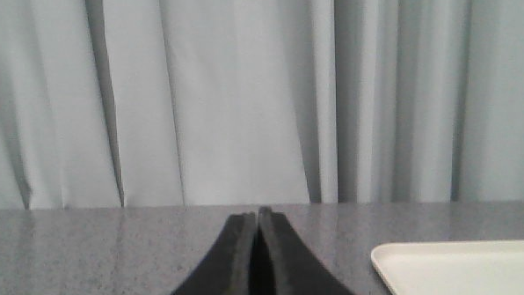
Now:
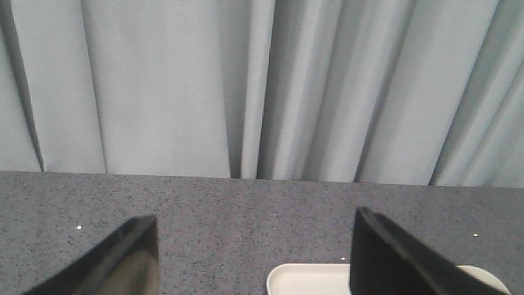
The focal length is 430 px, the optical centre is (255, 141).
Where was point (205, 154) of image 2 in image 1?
[282, 175]
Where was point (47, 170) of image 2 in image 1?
[126, 205]
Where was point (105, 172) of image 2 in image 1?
[182, 203]
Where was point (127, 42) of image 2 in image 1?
[201, 67]
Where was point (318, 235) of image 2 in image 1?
[423, 231]
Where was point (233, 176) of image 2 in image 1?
[313, 201]
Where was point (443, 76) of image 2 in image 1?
[521, 62]
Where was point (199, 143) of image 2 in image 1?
[274, 162]
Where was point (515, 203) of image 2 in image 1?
out of view
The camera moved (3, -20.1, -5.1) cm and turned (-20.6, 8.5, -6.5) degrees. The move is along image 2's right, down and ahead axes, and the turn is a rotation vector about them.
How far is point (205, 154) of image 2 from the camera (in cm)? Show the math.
Match in image 1: (282, 175)
Lens distortion: small
Corrected for the turn = (282, 175) rotated by (20.6, -8.5, 6.5) degrees = (222, 16)
Shift in y = 16 - 154 = -138 px
Pixels from centre = 16 - 141 = -125 px
Depth = (focal length * move down - pixels from centre * move ahead) / shift = (430 * (-20.1) - (-125) * (-5.1)) / (-138) = (-8643 - 637.5) / (-138) = -9280.5 / (-138) = 67.2 cm
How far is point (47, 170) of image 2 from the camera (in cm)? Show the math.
Match in image 1: (126, 205)
Lens distortion: small
Corrected for the turn = (126, 205) rotated by (20.6, -8.5, 6.5) degrees = (51, 27)
Shift in y = 27 - 170 = -143 px
Pixels from centre = 27 - 141 = -114 px
Depth = (focal length * move down - pixels from centre * move ahead) / shift = (430 * (-20.1) - (-114) * (-5.1)) / (-143) = (-8643 - 581.4) / (-143) = -9224.4 / (-143) = 64.5 cm
